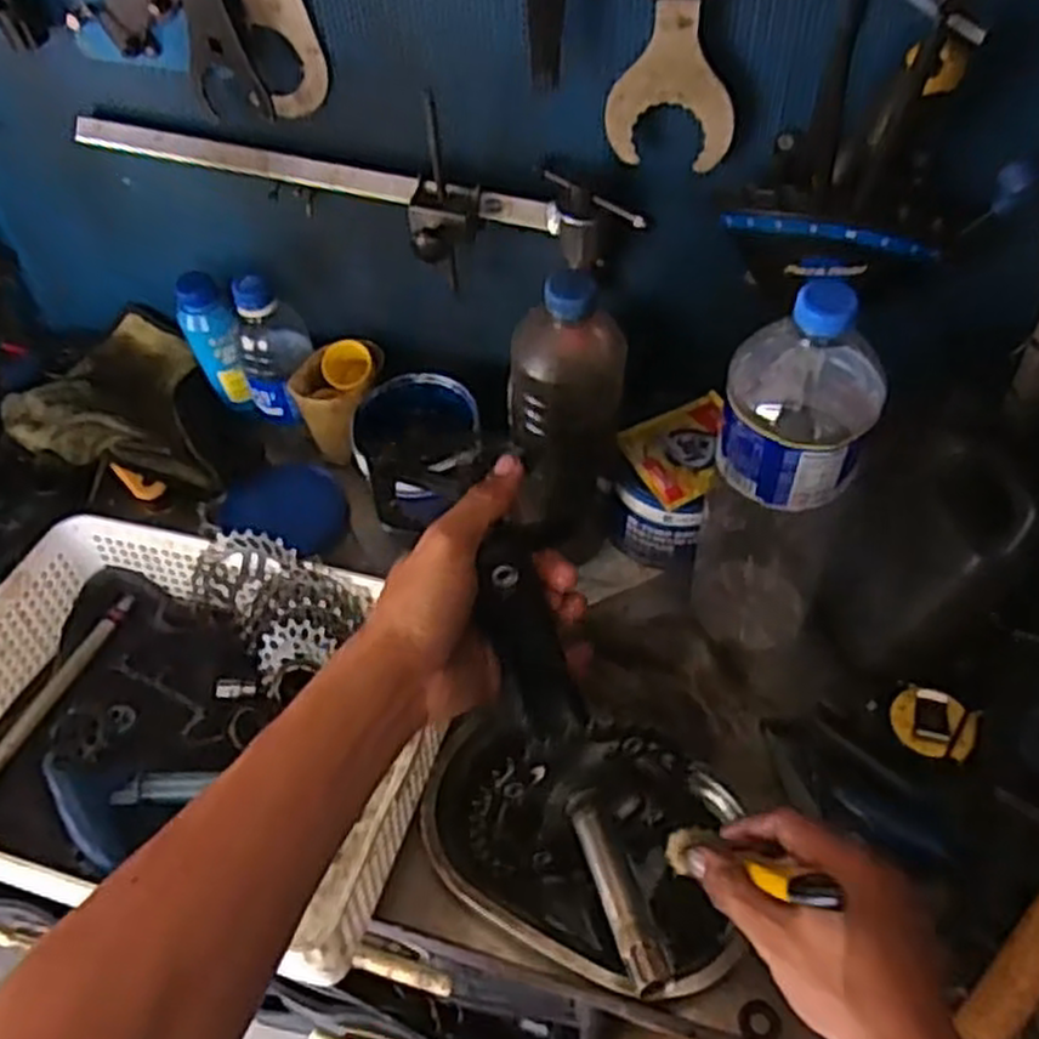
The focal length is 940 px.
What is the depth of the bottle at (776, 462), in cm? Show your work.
Edges: (848, 284), (716, 641)
Physical span: about 24.6 cm
Span in pixels = sqrt((848 - 716)^2 + (641 - 284)^2) = 381 px
Depth = focal length * physical span / span in pixels = 940 * 24.6 / 381 = 60.7 cm
